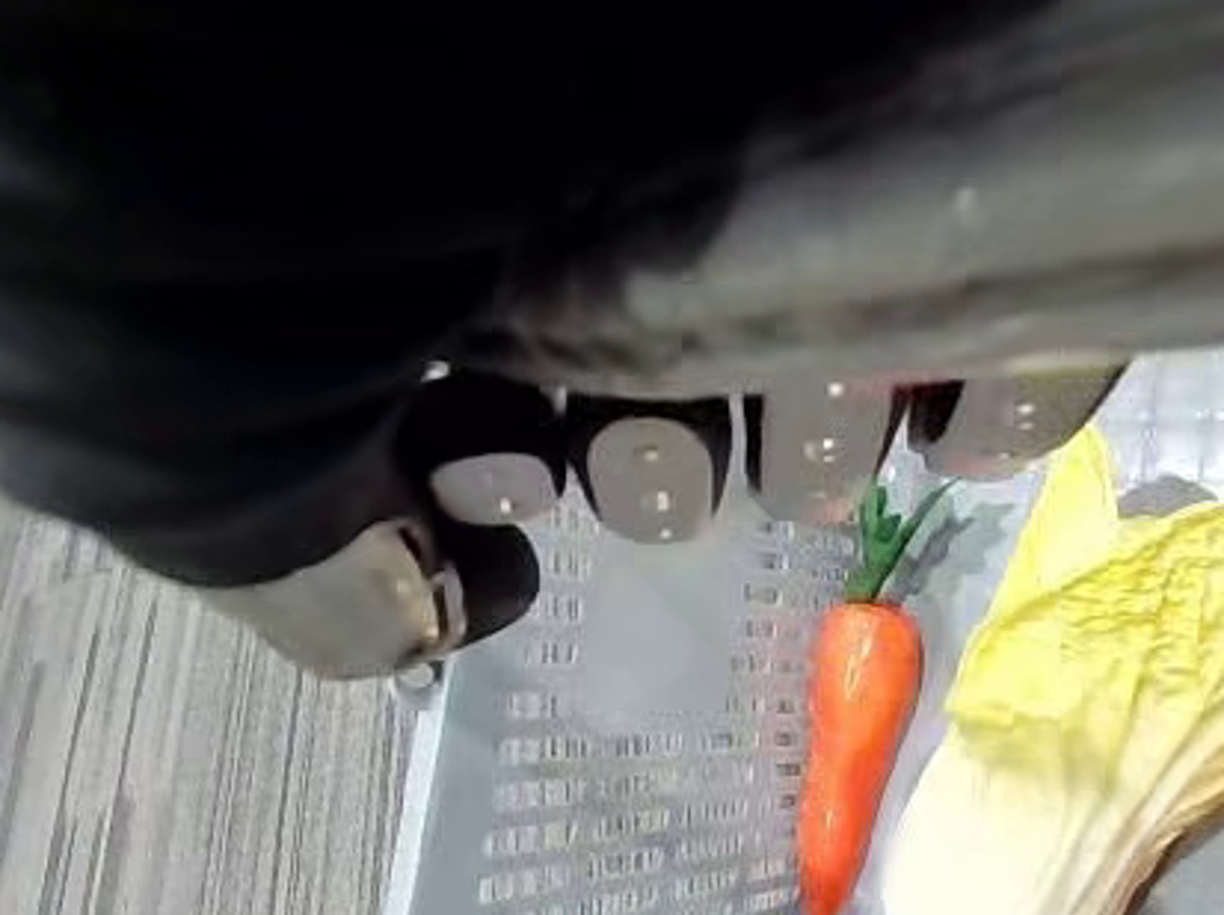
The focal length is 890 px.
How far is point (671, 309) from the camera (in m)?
0.067
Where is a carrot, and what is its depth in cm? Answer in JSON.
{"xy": [875, 682], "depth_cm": 34.5}
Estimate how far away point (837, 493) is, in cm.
10.1
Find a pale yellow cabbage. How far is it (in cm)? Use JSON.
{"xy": [1172, 667], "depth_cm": 26.9}
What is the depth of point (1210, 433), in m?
0.310
